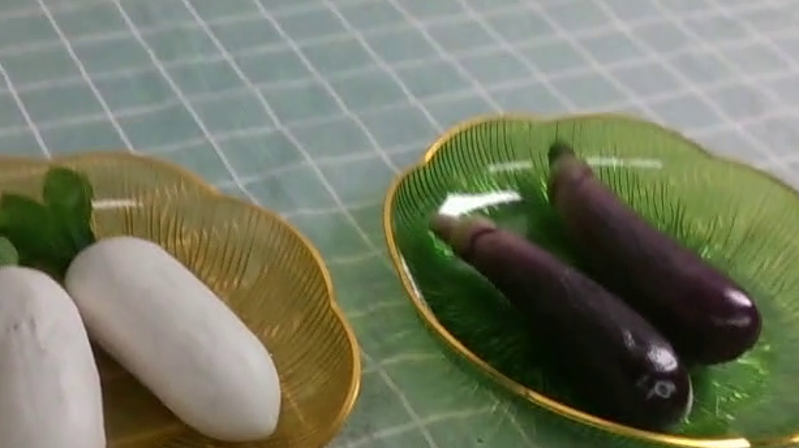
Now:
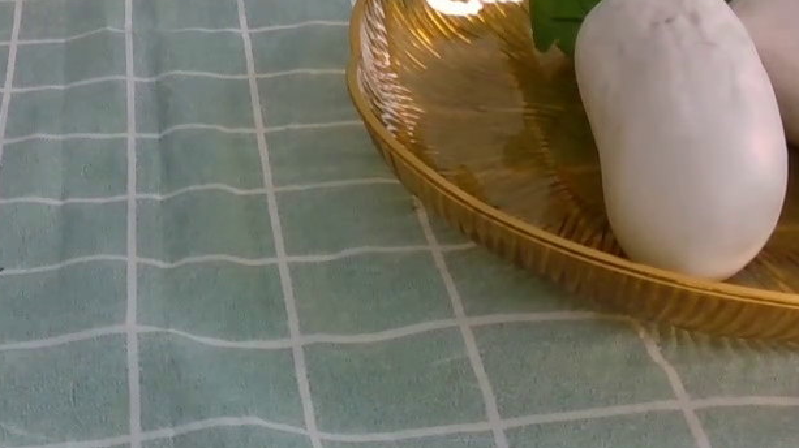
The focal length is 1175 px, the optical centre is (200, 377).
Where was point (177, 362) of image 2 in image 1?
out of view
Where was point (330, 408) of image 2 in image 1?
out of view
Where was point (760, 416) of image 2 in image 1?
out of view
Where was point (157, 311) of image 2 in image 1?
out of view
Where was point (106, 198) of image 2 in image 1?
out of view
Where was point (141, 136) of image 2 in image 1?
out of view
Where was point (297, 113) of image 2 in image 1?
out of view
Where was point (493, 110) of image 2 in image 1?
out of view
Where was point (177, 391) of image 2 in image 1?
out of view
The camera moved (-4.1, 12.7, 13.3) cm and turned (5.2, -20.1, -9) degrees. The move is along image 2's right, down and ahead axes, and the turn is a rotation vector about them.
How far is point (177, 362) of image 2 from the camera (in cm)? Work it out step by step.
Match in image 1: out of view, so can't triangulate
Depth by eye: about 32.0 cm
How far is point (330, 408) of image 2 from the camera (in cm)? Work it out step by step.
Match in image 1: out of view, so can't triangulate
Depth by eye: about 30.6 cm
